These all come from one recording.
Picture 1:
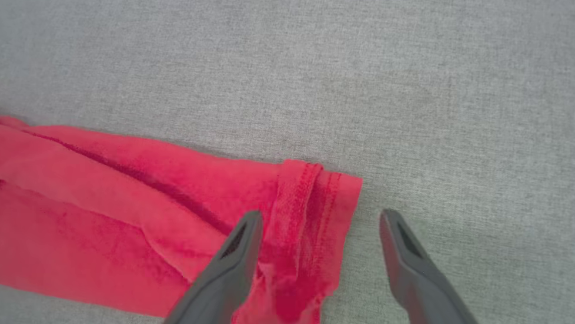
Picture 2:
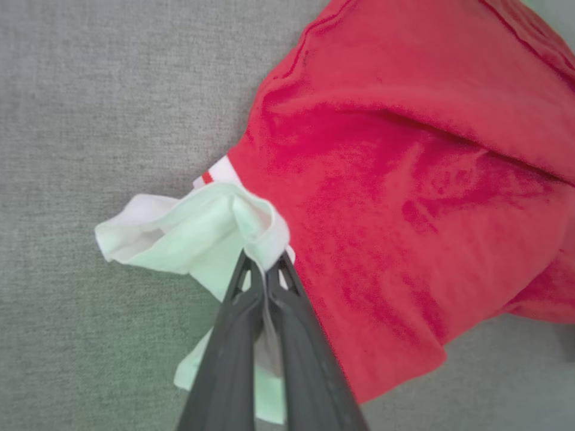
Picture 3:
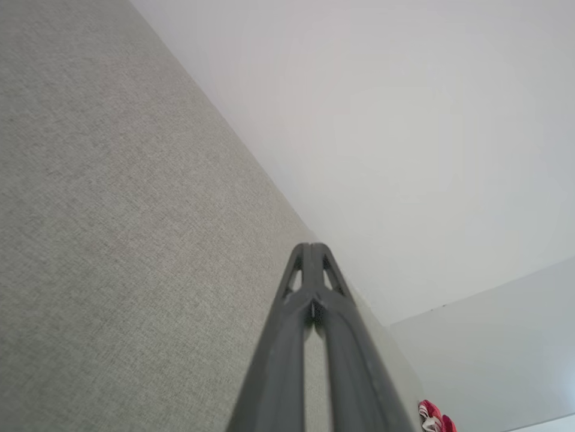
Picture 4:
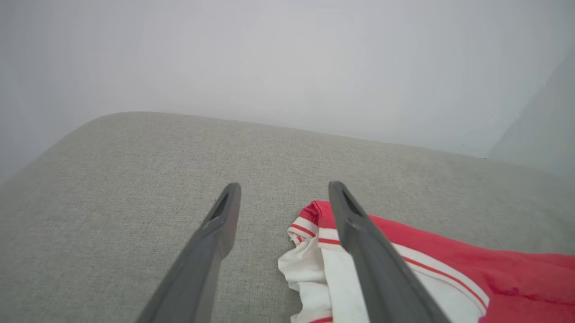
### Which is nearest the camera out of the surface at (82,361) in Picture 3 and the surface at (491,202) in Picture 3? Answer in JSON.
{"result": "surface at (82,361) in Picture 3"}

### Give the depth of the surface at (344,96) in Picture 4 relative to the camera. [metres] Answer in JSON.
{"result_m": 0.569}

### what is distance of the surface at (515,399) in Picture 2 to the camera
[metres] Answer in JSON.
{"result_m": 0.182}

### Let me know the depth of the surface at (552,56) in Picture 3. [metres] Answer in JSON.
{"result_m": 0.439}

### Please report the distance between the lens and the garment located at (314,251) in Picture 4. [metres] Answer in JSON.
{"result_m": 0.194}

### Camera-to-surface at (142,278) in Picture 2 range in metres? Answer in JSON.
{"result_m": 0.120}

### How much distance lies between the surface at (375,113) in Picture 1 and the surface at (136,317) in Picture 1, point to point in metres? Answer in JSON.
{"result_m": 0.200}

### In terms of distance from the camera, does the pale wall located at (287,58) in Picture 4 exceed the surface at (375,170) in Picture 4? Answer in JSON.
{"result": true}

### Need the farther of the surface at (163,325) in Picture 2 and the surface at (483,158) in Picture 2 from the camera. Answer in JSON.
{"result": "surface at (483,158) in Picture 2"}

